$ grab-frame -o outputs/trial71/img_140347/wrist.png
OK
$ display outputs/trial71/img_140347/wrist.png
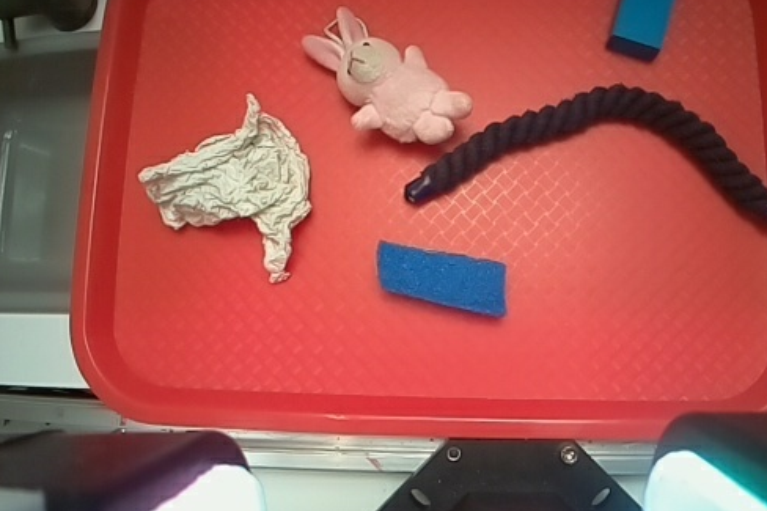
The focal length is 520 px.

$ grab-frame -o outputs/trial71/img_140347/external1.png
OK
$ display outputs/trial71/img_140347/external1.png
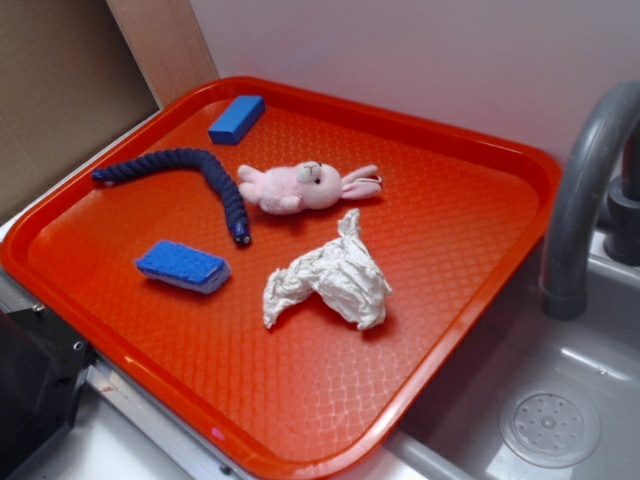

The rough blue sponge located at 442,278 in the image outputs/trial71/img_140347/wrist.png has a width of 28 mm.
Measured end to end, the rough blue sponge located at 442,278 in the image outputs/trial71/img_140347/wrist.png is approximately 67 mm.
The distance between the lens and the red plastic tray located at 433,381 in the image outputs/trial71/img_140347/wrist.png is 278 mm.
